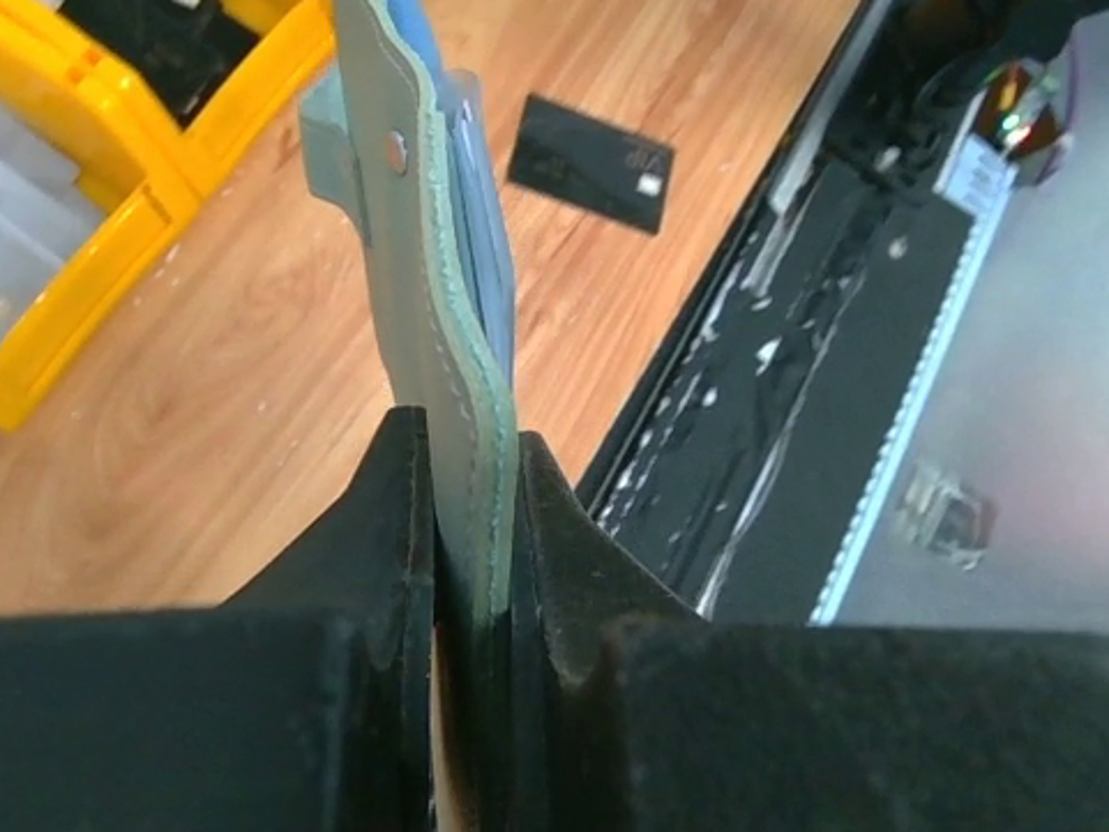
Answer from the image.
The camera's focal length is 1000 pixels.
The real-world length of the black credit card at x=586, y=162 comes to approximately 0.084 metres.
